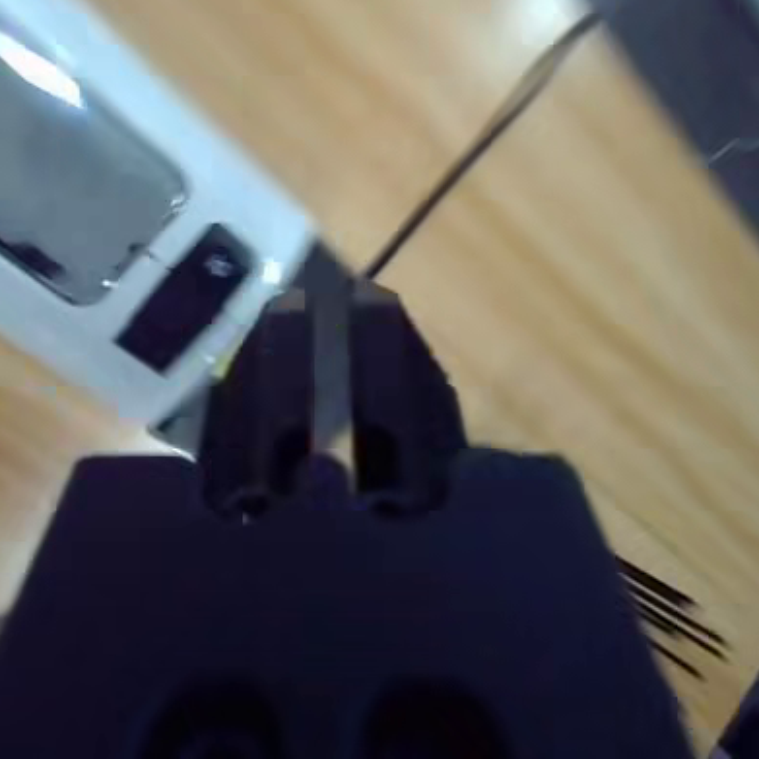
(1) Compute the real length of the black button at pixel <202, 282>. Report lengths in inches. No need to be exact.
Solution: ~2 in
